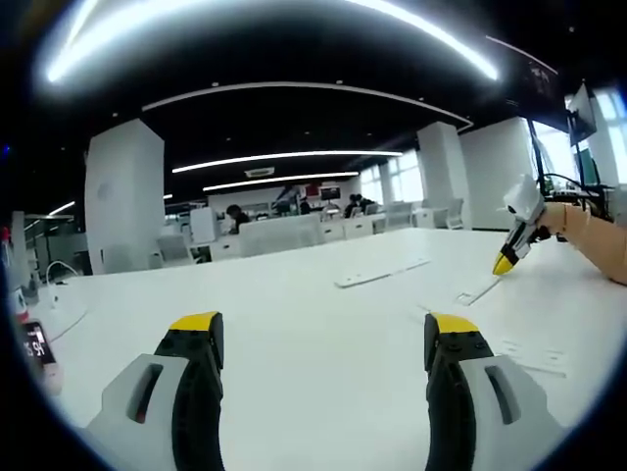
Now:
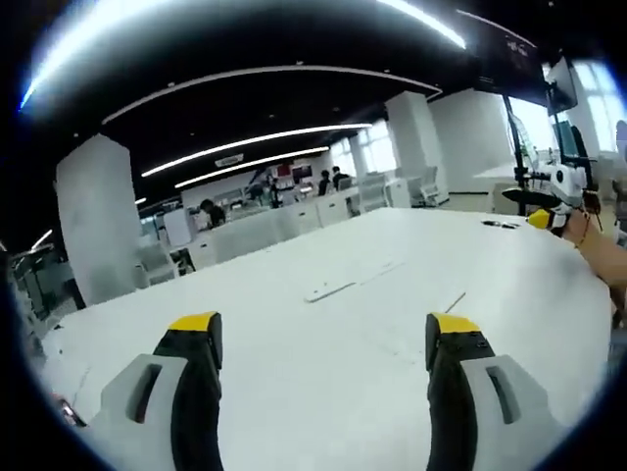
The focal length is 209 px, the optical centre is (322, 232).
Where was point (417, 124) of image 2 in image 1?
[447, 156]
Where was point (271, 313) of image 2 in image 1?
[299, 296]
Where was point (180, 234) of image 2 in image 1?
[204, 231]
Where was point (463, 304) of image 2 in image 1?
[494, 293]
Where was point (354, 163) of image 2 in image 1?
[382, 191]
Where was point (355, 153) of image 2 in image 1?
[384, 181]
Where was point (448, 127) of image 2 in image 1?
[476, 160]
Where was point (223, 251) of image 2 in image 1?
[246, 252]
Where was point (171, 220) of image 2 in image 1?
[197, 216]
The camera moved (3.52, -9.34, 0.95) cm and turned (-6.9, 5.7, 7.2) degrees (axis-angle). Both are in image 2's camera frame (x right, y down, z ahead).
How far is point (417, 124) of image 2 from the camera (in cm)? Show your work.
In image 1: (447, 156)
Lens distortion: too large to triangulate
Estimated depth: about 357.9 cm
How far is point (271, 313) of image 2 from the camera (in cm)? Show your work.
In image 1: (299, 296)
Lens distortion: too large to triangulate
Estimated depth: about 45.3 cm
